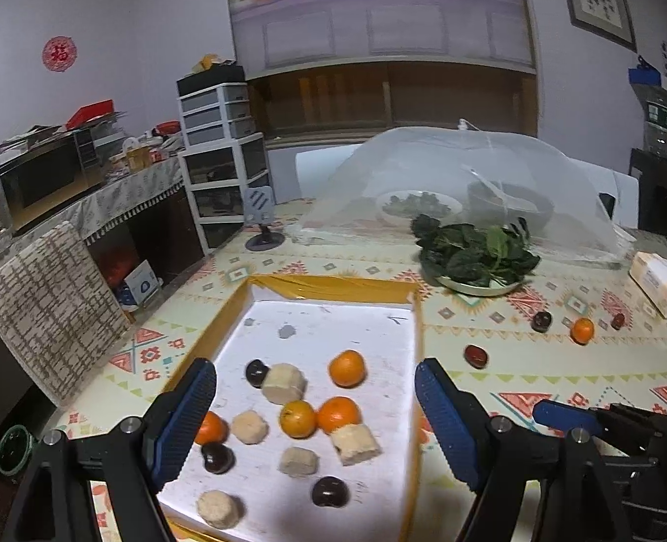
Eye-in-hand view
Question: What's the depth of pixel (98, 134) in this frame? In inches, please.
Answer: About 44.4 inches.

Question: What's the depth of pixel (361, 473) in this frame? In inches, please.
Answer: About 8.0 inches.

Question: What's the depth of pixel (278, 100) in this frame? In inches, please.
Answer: About 60.1 inches.

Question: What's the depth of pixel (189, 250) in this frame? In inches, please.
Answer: About 64.7 inches.

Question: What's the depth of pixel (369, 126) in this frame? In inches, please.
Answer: About 58.3 inches.

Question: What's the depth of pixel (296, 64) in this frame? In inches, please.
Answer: About 49.4 inches.

